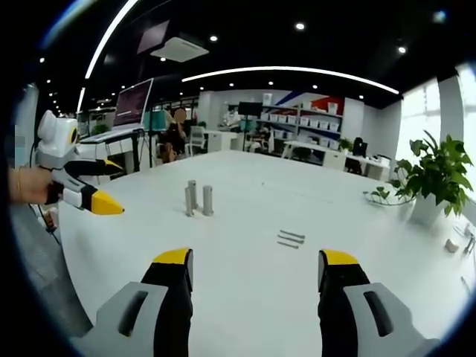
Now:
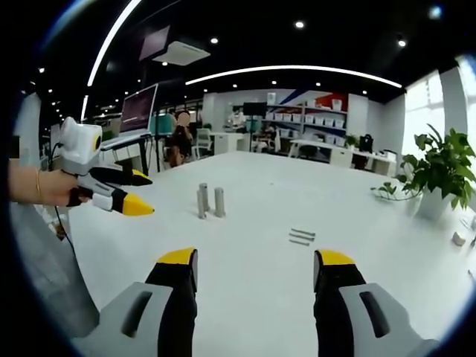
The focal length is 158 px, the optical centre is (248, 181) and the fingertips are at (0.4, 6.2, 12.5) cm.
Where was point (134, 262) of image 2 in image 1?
[123, 260]
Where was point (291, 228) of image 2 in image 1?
[280, 230]
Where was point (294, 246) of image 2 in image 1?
[283, 248]
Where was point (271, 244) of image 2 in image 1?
[260, 245]
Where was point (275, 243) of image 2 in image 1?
[264, 245]
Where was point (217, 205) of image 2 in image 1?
[205, 203]
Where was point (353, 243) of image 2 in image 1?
[347, 245]
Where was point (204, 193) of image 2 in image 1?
[193, 191]
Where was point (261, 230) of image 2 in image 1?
[250, 230]
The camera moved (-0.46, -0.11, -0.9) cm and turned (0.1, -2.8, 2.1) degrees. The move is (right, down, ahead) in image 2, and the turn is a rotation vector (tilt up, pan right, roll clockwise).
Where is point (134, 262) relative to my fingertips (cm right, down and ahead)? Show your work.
In image 1: (123, 260)
Lens distortion: too large to triangulate
Estimated depth ~ 18.2 cm
Right of the camera ~ -18.7 cm
Down from the camera ~ 13.4 cm
Offset = (right, down, depth) - fingertips = (-18.7, 13.4, 18.2) - (0.4, 6.2, 12.5) = (-19.1, 7.2, 5.7) cm
Is that point where the fingertips would close? no
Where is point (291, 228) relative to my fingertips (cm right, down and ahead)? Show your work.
In image 1: (280, 230)
Lens distortion: small
Without the rotation = (280, 230) rotated by (-0.1, 2.8, -2.1) degrees = (290, 230)
Disparity in y = 230 - 228 = 2 px, too small to triangulate
Estimated depth ~ 31.5 cm
Right of the camera ~ 9.3 cm
Down from the camera ~ 10.0 cm
Offset = (right, down, depth) - fingertips = (9.3, 10.0, 31.5) - (0.4, 6.2, 12.5) = (8.9, 3.8, 19.0) cm
Is that point where the fingertips would close? no
